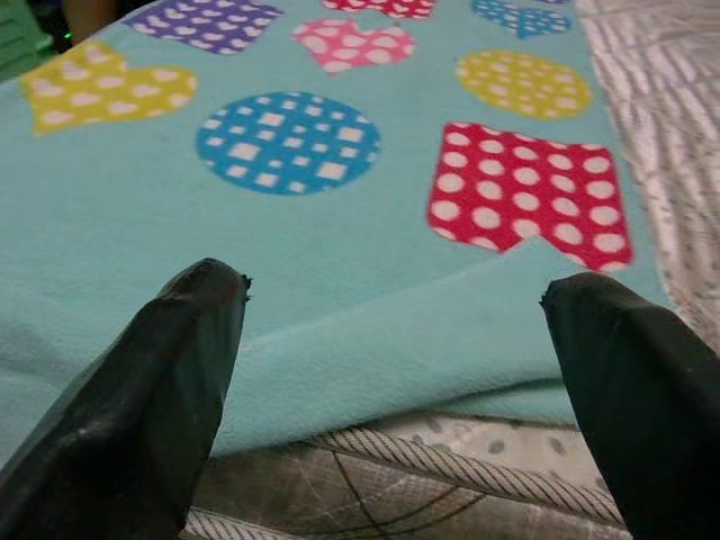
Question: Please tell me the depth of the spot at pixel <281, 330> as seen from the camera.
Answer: ~0.215 meters

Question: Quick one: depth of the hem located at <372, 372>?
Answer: ~0.197 meters

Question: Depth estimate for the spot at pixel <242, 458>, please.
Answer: ~0.190 meters

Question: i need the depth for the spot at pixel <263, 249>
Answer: ~0.256 meters

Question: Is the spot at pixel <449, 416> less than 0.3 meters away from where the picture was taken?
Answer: yes

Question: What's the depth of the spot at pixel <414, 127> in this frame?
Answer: ~0.364 meters

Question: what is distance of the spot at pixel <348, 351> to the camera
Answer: ~0.203 meters

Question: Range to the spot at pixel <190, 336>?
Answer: ~0.068 meters

